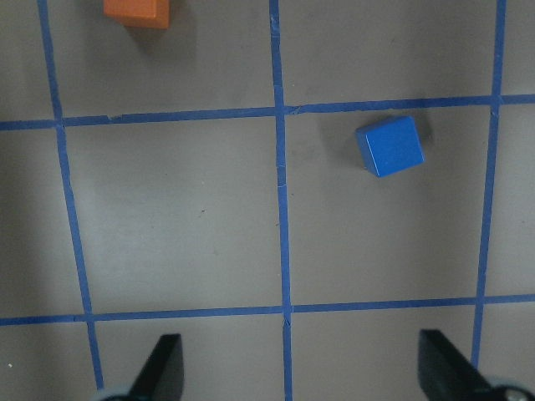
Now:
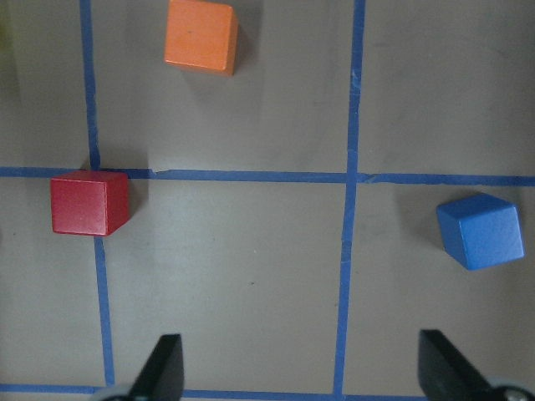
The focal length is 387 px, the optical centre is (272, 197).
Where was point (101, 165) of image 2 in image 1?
[64, 115]
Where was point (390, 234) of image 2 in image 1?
[318, 158]
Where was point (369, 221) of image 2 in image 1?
[298, 148]
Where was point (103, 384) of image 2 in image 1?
[82, 312]
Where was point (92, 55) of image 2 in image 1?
[47, 18]
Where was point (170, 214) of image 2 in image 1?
[127, 154]
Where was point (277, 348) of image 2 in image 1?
[230, 268]
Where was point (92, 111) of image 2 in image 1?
[51, 67]
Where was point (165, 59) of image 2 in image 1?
[105, 11]
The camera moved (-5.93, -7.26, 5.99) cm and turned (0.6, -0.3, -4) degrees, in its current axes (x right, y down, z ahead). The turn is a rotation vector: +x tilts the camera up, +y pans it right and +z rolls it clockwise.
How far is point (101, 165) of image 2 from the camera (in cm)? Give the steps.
Match in image 1: (64, 115)
Lens distortion: small
Corrected for the turn = (64, 115) rotated by (-0.6, 0.3, 4) degrees = (73, 105)
Disparity in y = 105 - 165 = -60 px
Pixels from centre = 105 - 197 = -92 px
Depth = (focal length × move down - pixels from centre × move ahead) / disparity = (387 × (-7.26) - (-92) × 5.99) / (-60) = (-2809.62 - (-551.08)) / (-60) = -2258.54 / (-60) = 37.6 cm
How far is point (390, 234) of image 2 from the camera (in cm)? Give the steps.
Match in image 1: (318, 158)
Lens distortion: small
Corrected for the turn = (318, 158) rotated by (-0.6, 0.3, 4) degrees = (322, 165)
Disparity in y = 165 - 234 = -69 px
Pixels from centre = 165 - 197 = -32 px
Depth = (focal length × move down - pixels from centre × move ahead) / disparity = (387 × (-7.26) - (-32) × 5.99) / (-69) = (-2809.62 - (-191.68)) / (-69) = -2617.94 / (-69) = 37.9 cm
